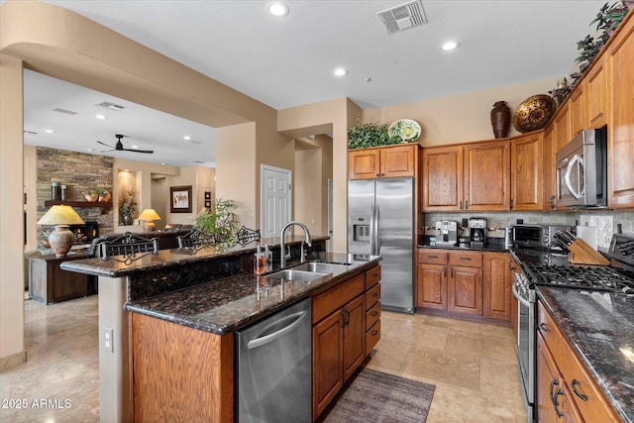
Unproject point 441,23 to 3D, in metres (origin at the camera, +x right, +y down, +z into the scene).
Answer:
(1.11, -1.69, 2.71)

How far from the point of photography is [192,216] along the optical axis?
34.5 feet

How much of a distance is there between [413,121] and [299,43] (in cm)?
218

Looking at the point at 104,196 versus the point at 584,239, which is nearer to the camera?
the point at 584,239

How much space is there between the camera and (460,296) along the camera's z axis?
12.4ft

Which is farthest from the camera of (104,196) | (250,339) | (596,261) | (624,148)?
(104,196)

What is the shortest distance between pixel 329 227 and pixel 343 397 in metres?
5.07

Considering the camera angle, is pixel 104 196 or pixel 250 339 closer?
pixel 250 339

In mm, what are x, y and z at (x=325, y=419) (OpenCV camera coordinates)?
(55, 1353, 1968)

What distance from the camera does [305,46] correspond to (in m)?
3.10

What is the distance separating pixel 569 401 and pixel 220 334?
4.28 feet

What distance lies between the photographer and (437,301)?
12.8 feet

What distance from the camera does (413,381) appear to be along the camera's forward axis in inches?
94.7

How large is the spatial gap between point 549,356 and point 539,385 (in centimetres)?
40

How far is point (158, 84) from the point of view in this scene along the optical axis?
10.6 feet

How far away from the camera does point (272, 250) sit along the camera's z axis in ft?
8.37

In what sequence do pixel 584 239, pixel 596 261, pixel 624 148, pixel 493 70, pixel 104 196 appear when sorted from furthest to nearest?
pixel 104 196 → pixel 493 70 → pixel 584 239 → pixel 596 261 → pixel 624 148

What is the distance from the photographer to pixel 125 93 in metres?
3.36

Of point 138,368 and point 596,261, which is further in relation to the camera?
point 596,261

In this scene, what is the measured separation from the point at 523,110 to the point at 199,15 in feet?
11.5

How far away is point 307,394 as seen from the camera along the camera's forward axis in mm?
1678

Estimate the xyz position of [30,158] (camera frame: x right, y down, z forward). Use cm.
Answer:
(-673, -123, 710)

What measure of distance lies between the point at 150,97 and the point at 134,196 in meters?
7.22
